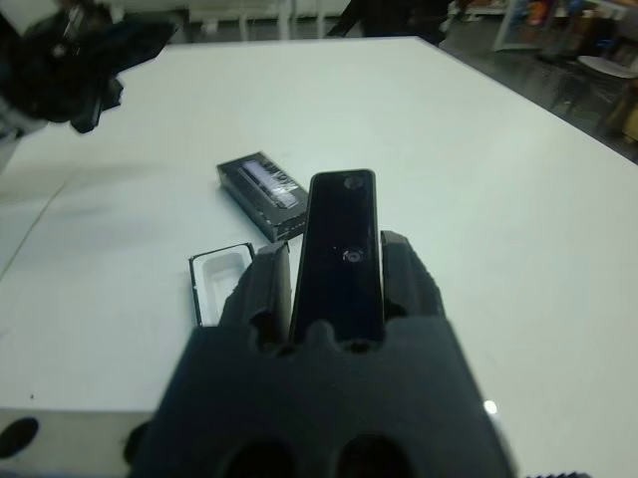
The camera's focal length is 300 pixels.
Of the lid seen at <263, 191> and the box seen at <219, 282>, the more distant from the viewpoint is the lid.
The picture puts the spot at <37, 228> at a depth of 27.7 cm.
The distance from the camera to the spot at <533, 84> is 266.1 cm.
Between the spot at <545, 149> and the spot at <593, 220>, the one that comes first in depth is the spot at <593, 220>.
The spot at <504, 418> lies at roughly 19.0 cm from the camera.
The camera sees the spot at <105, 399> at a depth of 18.4 cm.
